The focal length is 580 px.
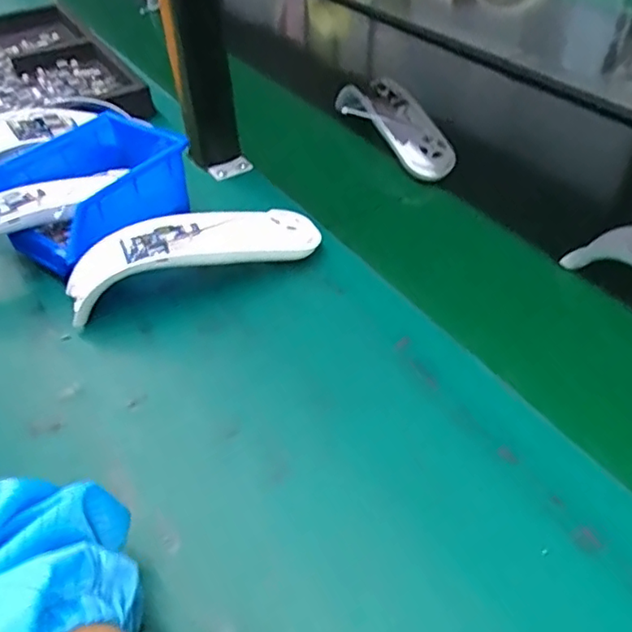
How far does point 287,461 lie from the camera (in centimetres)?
35.3

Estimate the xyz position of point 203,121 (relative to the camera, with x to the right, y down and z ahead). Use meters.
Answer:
(-0.117, -0.203, 0.610)

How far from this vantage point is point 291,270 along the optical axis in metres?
0.466

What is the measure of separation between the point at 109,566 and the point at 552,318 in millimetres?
412

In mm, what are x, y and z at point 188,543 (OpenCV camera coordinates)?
(-69, 123, 317)

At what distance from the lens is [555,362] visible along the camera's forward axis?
0.516 metres

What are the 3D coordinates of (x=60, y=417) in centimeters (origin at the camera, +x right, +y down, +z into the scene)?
(-16.8, 6.7, 38.5)

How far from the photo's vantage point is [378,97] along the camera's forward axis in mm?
639

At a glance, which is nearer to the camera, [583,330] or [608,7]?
[583,330]

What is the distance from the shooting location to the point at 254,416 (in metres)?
0.375

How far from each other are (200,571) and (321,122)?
494 mm

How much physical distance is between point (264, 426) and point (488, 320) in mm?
259

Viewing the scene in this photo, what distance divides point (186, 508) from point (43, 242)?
0.840 ft

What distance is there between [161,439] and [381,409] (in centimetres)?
14.0

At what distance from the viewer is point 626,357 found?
48.7 centimetres

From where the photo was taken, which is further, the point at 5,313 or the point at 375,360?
the point at 5,313

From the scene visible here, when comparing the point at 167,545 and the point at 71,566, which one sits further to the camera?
the point at 167,545

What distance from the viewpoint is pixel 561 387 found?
515 mm

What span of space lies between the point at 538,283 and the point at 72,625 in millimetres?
437

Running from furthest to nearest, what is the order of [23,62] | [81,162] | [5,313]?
[23,62], [81,162], [5,313]

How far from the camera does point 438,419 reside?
369mm

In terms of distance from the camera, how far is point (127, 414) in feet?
1.255

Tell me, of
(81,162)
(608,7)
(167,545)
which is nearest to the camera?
(167,545)
